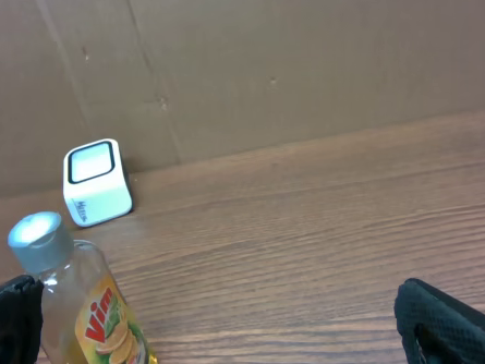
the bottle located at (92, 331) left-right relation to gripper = left
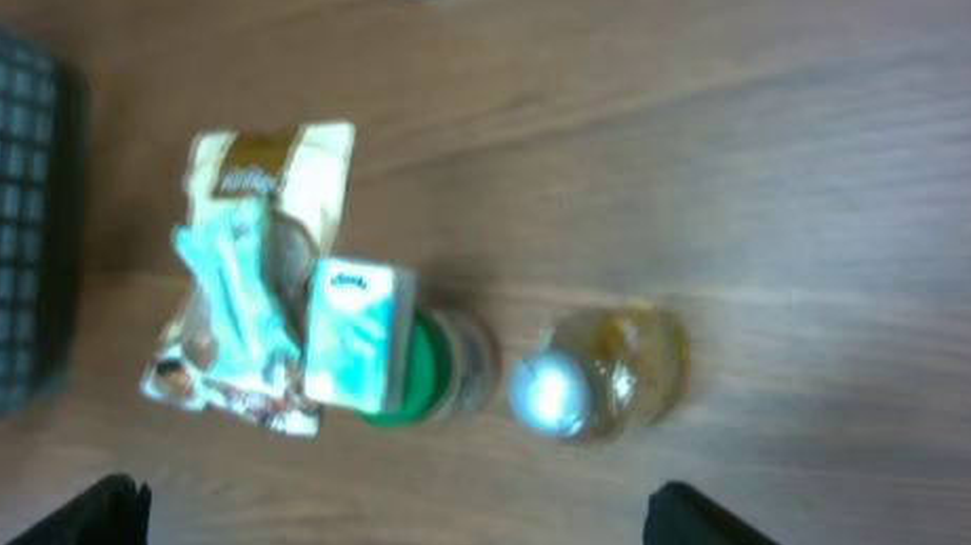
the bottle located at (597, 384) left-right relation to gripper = right
